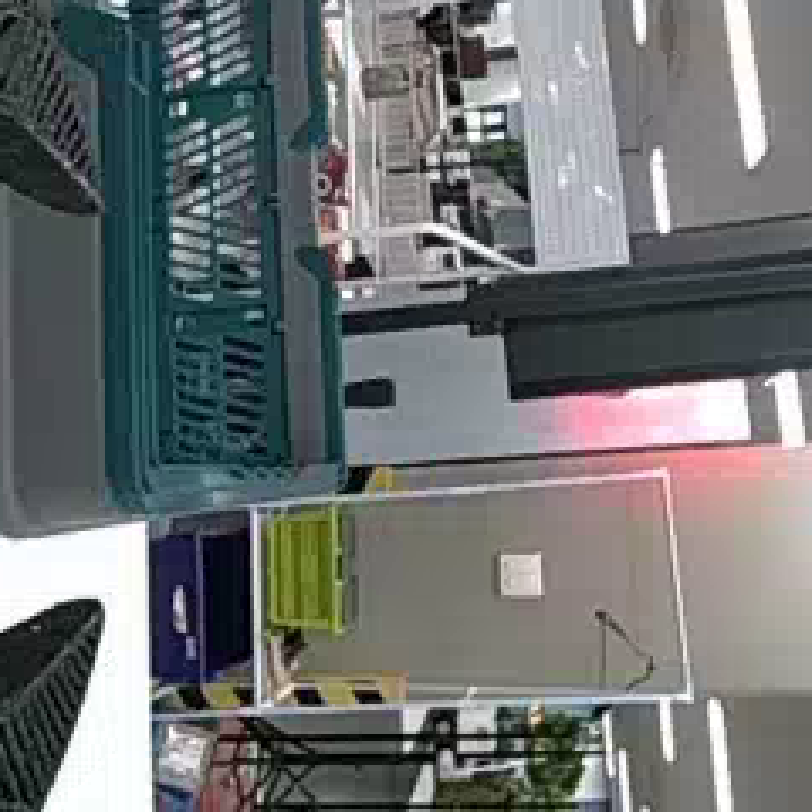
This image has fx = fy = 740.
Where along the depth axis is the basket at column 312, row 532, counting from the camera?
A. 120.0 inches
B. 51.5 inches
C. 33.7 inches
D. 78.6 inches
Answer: D
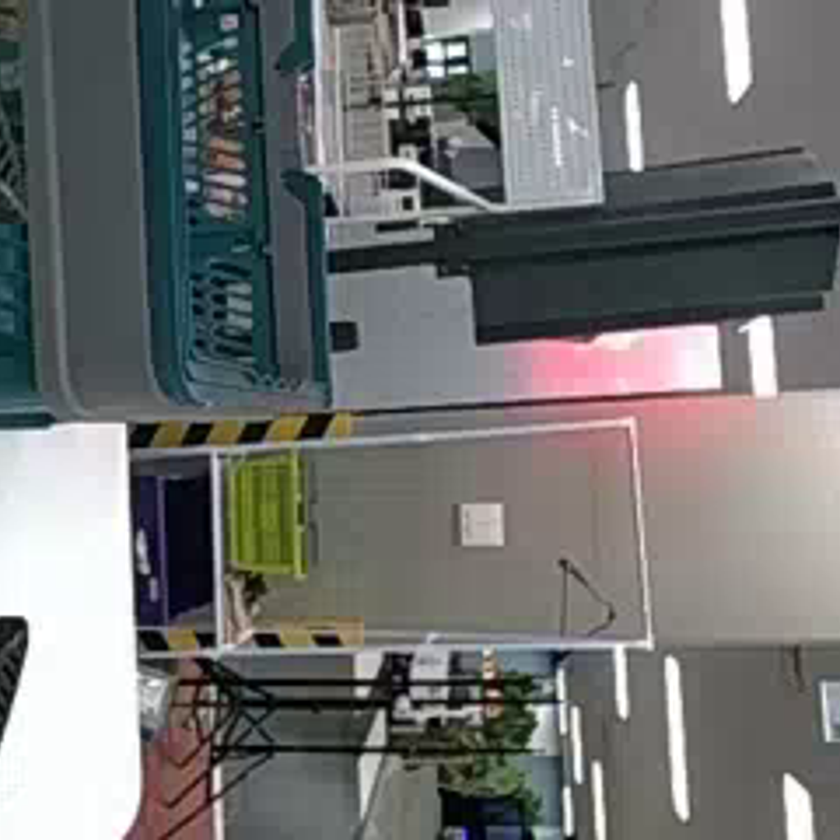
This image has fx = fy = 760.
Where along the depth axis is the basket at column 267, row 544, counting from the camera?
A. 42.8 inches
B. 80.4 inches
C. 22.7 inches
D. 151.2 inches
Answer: B
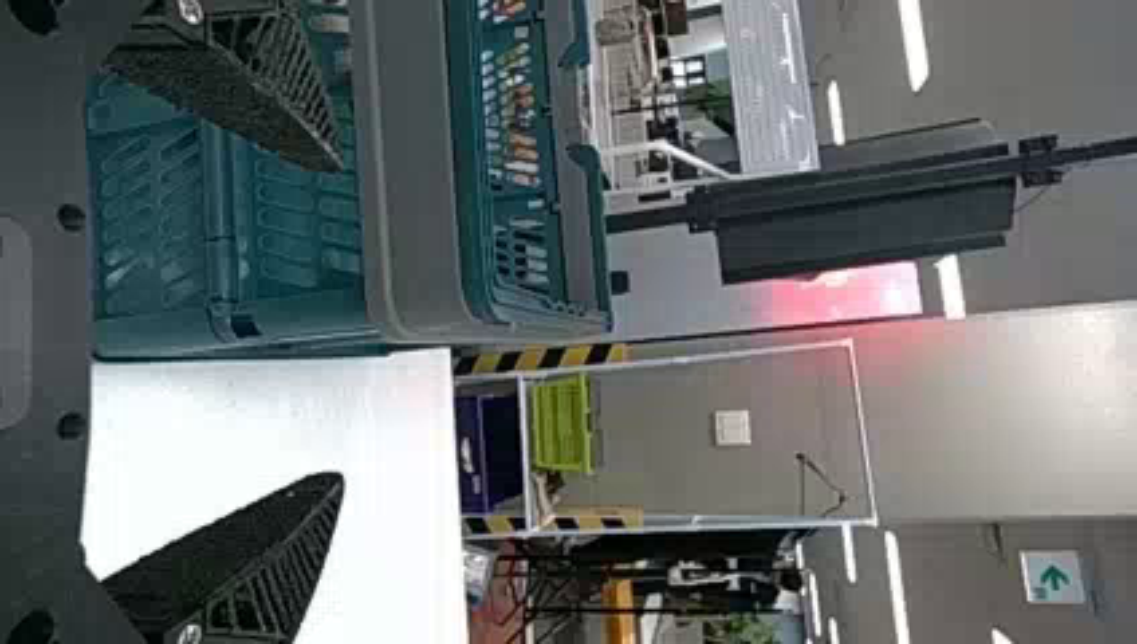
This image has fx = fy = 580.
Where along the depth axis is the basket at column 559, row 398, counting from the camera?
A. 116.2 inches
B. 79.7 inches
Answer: B
